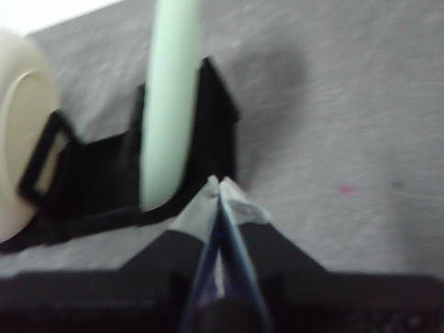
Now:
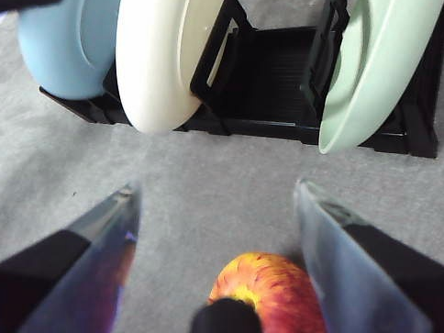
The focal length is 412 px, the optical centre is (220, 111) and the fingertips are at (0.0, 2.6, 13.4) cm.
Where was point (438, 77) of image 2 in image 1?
[232, 146]
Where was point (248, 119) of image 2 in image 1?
[83, 217]
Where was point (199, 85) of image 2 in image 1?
[28, 188]
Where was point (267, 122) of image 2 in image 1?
[102, 214]
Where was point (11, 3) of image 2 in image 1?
out of view
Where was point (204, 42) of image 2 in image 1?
[29, 151]
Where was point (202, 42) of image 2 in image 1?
[26, 151]
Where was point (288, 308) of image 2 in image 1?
out of view
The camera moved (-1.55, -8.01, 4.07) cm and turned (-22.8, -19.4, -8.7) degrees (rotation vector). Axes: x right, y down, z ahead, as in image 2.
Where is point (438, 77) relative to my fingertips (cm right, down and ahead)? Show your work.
Match in image 1: (232, 146)
Lens distortion: small
With the camera's turn undone = (232, 146) rotated by (22.8, 19.4, 8.7) degrees = (392, -14)
Disparity in y = -14 − 77 = -91 px
Pixels from centre = -14 − 111 = -125 px
Depth = (focal length × move down − pixels from centre × move ahead) ÷ disparity = (412 × (-8.01) − (-125) × 4.07) ÷ (-91) = (-3300.12 − (-508.75)) ÷ (-91) = -2791.37 ÷ (-91) = 30.7 cm
Right of the camera = (x − centre x) × depth ÷ focal length = (438 − 220) × 30.7 ÷ 412 = 16.2 cm
Down from the camera = (y − centre y) × depth ÷ focal length = (77 − 111) × 30.7 ÷ 412 = -2.5 cm
Offset = (right, down, depth) − fingertips = (16.2, -2.5, 30.7) − (0.0, 2.6, 13.4) = (16.2, -5.1, 17.3) cm
Would the fingertips close on that exact spot? no
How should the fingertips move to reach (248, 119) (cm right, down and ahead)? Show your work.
Match in image 1: (83, 217)
Lens distortion: small
With the camera's turn undone = (83, 217) rotated by (22.8, 19.4, 8.7) degrees = (228, 38)
Disparity in y = 38 − 119 = -81 px
Pixels from centre = 38 − 111 = -73 px
Depth = (focal length × move down − pixels from centre × move ahead) ÷ disparity = (412 × (-8.01) − (-73) × 4.07) ÷ (-81) = (-3300.12 − (-297.11)) ÷ (-81) = -3003.01 ÷ (-81) = 37.1 cm
Right of the camera = (x − centre x) × depth ÷ focal length = (248 − 220) × 37.1 ÷ 412 = 2.5 cm
Down from the camera = (y − centre y) × depth ÷ focal length = (119 − 111) × 37.1 ÷ 412 = 0.7 cm
Offset = (right, down, depth) − fingertips = (2.5, 0.7, 37.1) − (0.0, 2.6, 13.4) = (2.5, -1.9, 23.7) cm
Would the fingertips close on that exact spot? no
